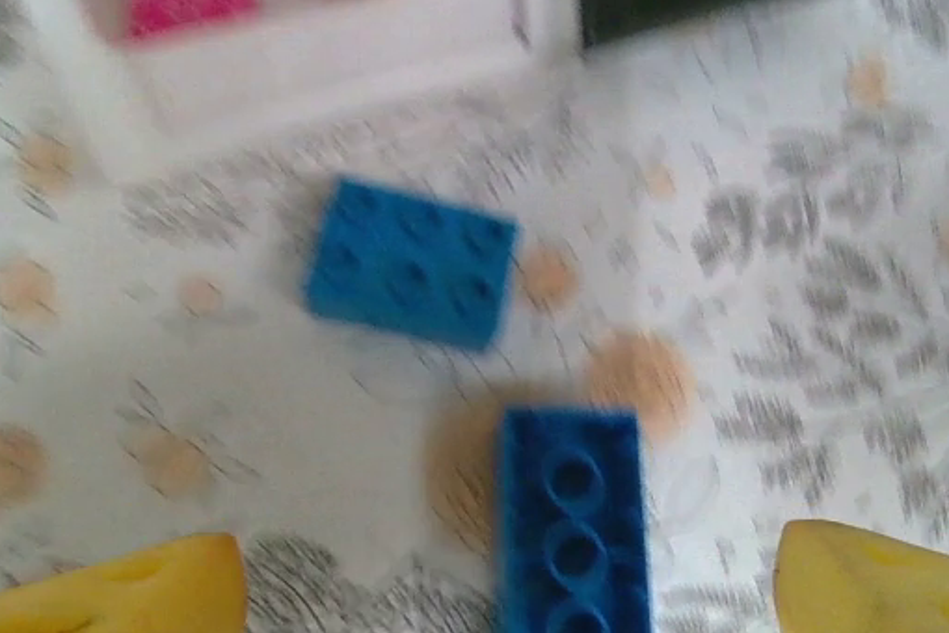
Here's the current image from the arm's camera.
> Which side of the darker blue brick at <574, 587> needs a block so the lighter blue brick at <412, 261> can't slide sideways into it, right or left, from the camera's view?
Left
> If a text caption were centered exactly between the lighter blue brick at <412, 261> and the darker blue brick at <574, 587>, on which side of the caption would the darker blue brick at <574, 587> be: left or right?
Right
